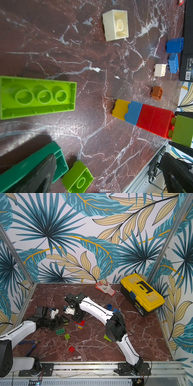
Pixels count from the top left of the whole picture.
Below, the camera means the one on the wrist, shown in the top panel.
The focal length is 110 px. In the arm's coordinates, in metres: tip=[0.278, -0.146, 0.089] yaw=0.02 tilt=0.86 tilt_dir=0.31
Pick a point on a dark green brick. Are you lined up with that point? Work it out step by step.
Dark green brick: at (24, 165)
Going straight down, the gripper lands at: (67, 127)
Error right in the image ≈ -0.050 m
Error up in the image ≈ -0.012 m
Image right, in the arm's axes = (cos(yaw), sin(yaw)) = (cos(0.02), sin(0.02)) = (1.000, 0.020)
Image up, in the arm's axes = (-sin(yaw), cos(yaw)) = (-0.020, 1.000)
Move = error right · image right + error up · image up = -0.050 · (1.000, 0.020) + (-0.012) · (-0.020, 1.000) = (-0.050, -0.013) m
Target = tip + move = (0.278, -0.146) + (-0.050, -0.013) = (0.228, -0.159) m
Distance to move = √((-0.050)² + (-0.013)²) = 0.052 m
Lined up (within 0.02 m)? 0.052 ≥ 0.02, so no
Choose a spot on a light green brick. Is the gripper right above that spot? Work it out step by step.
Light green brick: at (183, 131)
Going straight down, the gripper lands at: (67, 127)
Error right in the image ≈ 0.085 m
Error up in the image ≈ 0.002 m
Image right, in the arm's axes = (cos(yaw), sin(yaw)) = (cos(0.02), sin(0.02)) = (1.000, 0.020)
Image up, in the arm's axes = (-sin(yaw), cos(yaw)) = (-0.020, 1.000)
Move = error right · image right + error up · image up = 0.085 · (1.000, 0.020) + 0.002 · (-0.020, 1.000) = (0.085, 0.004) m
Target = tip + move = (0.278, -0.146) + (0.085, 0.004) = (0.363, -0.142) m
Distance to move = √(0.085² + 0.004²) = 0.085 m
Lined up (within 0.02 m)? 0.085 ≥ 0.02, so no
